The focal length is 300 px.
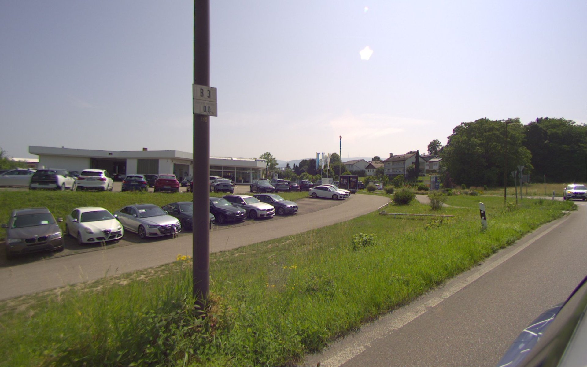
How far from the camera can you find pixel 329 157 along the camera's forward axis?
2805 inches

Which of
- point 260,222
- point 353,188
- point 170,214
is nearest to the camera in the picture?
point 170,214

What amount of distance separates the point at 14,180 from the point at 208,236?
62.0ft

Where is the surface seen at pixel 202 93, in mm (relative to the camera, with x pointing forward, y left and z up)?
(2551, 734, 698)

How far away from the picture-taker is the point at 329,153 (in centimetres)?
7186

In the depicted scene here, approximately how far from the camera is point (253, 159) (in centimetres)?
6899

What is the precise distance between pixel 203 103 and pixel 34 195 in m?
20.9

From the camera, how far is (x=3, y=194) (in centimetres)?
1729

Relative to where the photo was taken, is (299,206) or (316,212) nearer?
(316,212)

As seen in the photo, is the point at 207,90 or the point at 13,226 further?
the point at 13,226

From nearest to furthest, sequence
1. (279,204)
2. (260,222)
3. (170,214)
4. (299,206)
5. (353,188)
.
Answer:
(170,214) → (260,222) → (279,204) → (299,206) → (353,188)

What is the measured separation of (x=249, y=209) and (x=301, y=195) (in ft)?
46.2

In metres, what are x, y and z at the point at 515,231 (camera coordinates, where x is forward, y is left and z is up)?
(8.45, -6.30, -1.38)

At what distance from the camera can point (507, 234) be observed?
7.86 meters

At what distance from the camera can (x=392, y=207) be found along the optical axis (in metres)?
25.9

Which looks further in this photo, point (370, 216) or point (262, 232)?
point (370, 216)

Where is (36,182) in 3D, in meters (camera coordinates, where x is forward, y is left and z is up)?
(19.06, 15.92, -0.12)

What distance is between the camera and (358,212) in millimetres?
23718

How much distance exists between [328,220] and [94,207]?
13.5 m

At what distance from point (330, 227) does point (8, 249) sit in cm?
1442

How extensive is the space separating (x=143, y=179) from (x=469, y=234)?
2250cm

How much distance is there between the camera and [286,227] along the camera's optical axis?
1798 centimetres

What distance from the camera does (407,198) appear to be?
27.7 metres
